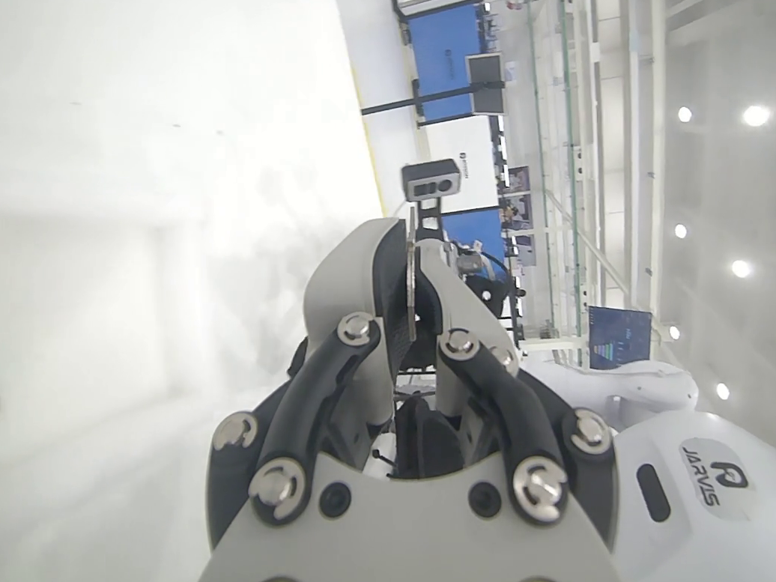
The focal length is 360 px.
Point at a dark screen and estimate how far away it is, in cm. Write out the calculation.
Position in the image: (618, 335)
Edges: (589, 337), (650, 337)
Size in pixels = 650 − 589 = 61 px
Physical size ≈ 57.0 cm
Depth = focal length × physical size ÷ size in pixels = 360 × 57.0 ÷ 61 = 336.4 cm
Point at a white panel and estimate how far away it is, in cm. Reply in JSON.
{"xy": [477, 188], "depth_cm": 437.7}
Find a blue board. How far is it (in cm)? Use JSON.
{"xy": [446, 59], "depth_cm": 384.2}
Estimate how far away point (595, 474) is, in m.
0.063
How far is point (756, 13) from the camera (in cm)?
306.0
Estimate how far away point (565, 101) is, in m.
4.678
